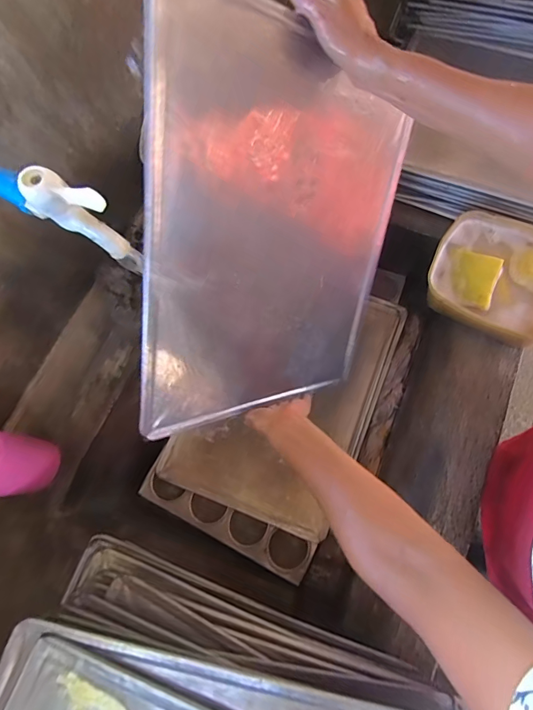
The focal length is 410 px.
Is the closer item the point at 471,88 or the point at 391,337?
the point at 471,88

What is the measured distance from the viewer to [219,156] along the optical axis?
0.399 metres

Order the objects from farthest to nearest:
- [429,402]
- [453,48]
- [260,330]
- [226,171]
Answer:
[453,48] → [429,402] → [260,330] → [226,171]

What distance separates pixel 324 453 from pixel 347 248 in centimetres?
29.1

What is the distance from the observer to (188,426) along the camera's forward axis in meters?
0.542

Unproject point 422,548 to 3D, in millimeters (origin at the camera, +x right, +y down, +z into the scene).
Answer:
(135, 164, 342)

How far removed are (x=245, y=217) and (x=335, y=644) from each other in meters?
0.512

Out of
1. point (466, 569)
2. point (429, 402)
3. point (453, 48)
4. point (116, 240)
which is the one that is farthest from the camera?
point (453, 48)

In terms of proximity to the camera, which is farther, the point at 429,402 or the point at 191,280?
the point at 429,402

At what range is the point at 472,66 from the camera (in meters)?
0.702

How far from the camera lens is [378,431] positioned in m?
0.757

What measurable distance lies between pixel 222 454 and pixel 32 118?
0.584 meters

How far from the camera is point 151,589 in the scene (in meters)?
0.526

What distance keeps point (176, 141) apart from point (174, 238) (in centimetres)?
8.6

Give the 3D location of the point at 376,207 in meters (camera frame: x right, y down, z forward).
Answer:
(0.159, -0.212, 0.552)

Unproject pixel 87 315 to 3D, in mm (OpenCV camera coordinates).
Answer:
(-278, -69, 712)

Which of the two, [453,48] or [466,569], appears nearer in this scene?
[466,569]

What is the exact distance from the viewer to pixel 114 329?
701 millimetres

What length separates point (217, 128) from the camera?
38.8 centimetres

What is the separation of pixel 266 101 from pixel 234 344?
0.894 feet

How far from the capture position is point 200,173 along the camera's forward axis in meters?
0.393

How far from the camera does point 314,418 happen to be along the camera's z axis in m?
0.768

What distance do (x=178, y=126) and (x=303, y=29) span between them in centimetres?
15.5
